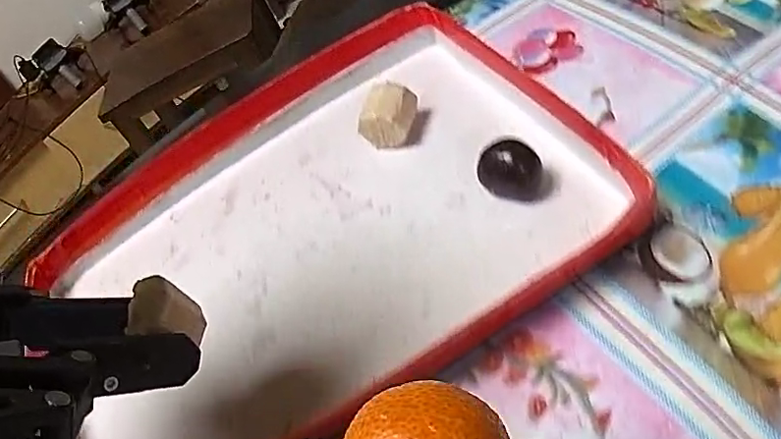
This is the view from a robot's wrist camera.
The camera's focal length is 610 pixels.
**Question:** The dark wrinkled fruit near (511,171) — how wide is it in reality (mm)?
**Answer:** Side to side, the width of the dark wrinkled fruit near (511,171) is about 30 mm.

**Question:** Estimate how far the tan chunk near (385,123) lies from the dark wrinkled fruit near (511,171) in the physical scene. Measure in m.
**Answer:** Going straight from the dark wrinkled fruit near (511,171) to the tan chunk near (385,123) covers 0.076 m.

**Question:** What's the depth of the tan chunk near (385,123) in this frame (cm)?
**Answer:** The distance between the lens and the tan chunk near (385,123) is 29.6 cm.

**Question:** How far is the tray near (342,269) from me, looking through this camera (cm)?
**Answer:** From the lens, the tray near (342,269) is about 28.1 cm away.

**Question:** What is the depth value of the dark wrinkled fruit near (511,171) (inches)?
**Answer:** From where the picture was taken, the dark wrinkled fruit near (511,171) is about 10.2 in away.

